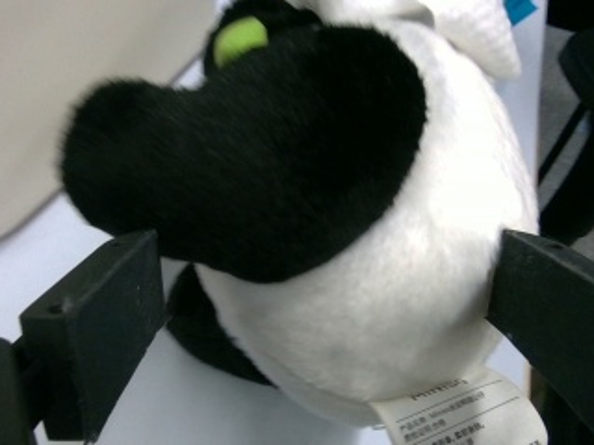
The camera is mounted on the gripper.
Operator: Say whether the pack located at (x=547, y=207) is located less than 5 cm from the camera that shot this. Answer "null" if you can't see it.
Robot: null
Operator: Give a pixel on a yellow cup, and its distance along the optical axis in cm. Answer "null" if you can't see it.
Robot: null
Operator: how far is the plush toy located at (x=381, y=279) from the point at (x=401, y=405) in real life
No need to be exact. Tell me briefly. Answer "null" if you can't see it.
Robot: About 3 cm, straight-line.
